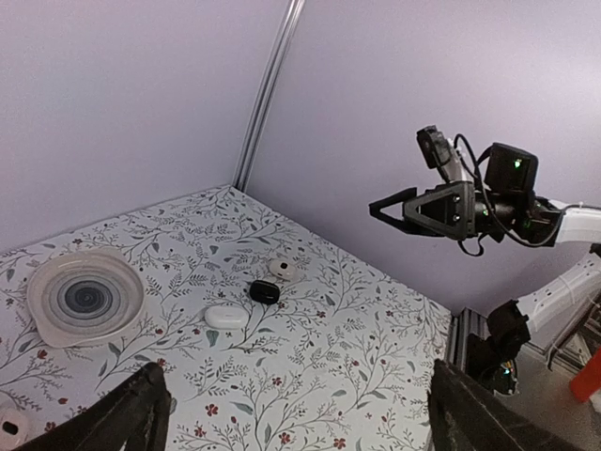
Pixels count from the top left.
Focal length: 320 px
1. How far does the camera sit from the spot at (477, 397)?
A: 2.6 inches B: 5.6 inches C: 0.6 inches D: 1.2 inches
A
2. Which would the camera see as farther away: the spot at (171, 34) or the spot at (302, 384)?
A: the spot at (171, 34) B: the spot at (302, 384)
A
3. Which is the more distant of the spot at (460, 29) and the spot at (294, 51)?
A: the spot at (460, 29) B: the spot at (294, 51)
B
4. farther from camera: the spot at (383, 404) or the spot at (343, 25)?
A: the spot at (383, 404) B: the spot at (343, 25)
B
5. What is the Euclidean distance between the spot at (294, 51) and the spot at (171, 34)?
A: 14.8 inches B: 29.1 inches C: 57.3 inches D: 7.5 inches
A
